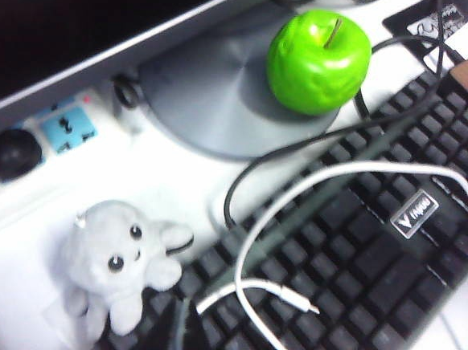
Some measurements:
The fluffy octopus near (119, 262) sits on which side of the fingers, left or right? Going by the photo, left.
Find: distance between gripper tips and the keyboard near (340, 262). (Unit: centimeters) approx 18.1 centimeters
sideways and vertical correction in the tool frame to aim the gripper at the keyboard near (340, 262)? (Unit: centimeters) The in-plane displacement from the gripper axis to the keyboard near (340, 262) amounts to 9.1 centimeters to the right and 10.2 centimeters down.
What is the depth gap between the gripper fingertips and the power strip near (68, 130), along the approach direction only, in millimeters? Approximately 192 millimeters.
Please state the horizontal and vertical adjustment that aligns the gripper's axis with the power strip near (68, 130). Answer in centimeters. The in-plane displacement from the gripper axis to the power strip near (68, 130) amounts to 10.7 centimeters to the left and 3.9 centimeters down.
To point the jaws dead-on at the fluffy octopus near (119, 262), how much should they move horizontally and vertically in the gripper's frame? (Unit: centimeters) It's 4.8 centimeters to the left and 7.4 centimeters down in the gripper's frame.
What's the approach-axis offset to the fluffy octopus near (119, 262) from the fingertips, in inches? Roughly 3.5 inches ahead of the tips.
